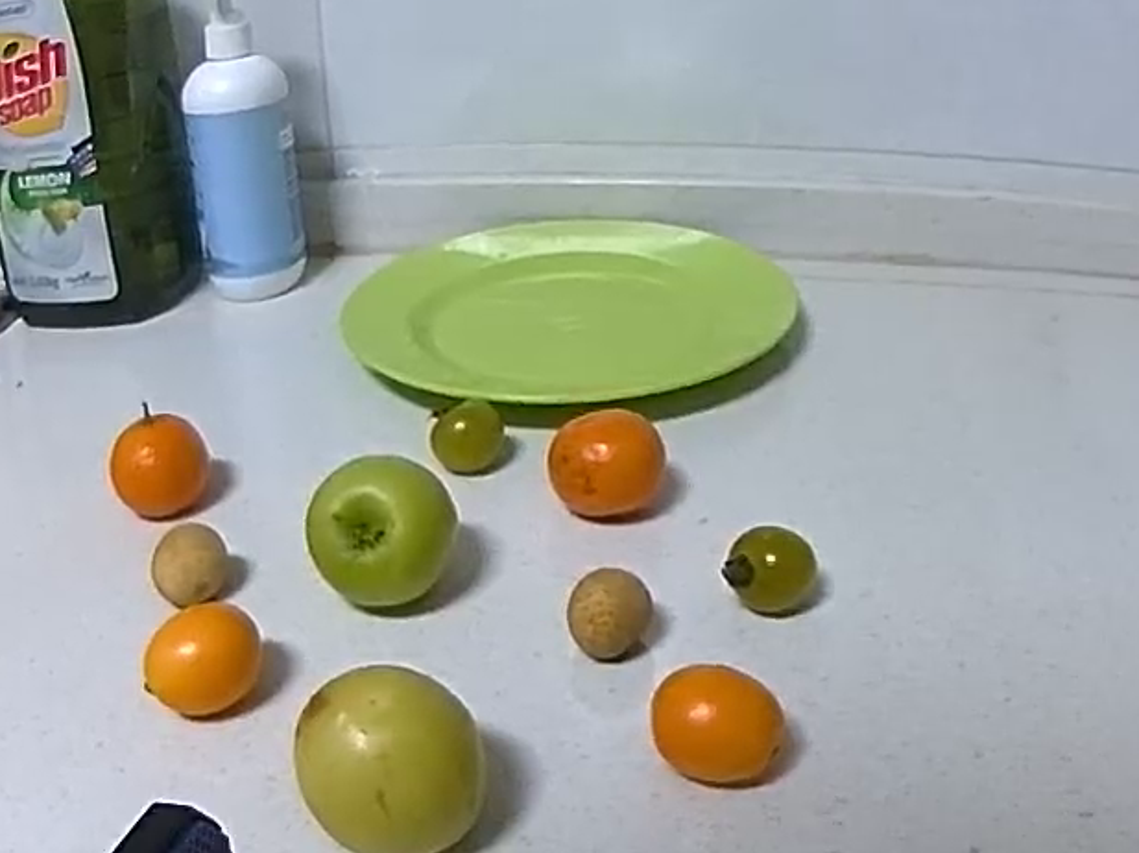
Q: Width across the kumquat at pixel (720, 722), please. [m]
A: 0.037 meters.
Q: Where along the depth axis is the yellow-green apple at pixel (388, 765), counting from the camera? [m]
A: 0.255 meters.
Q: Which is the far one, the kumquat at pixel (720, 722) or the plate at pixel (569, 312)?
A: The plate.
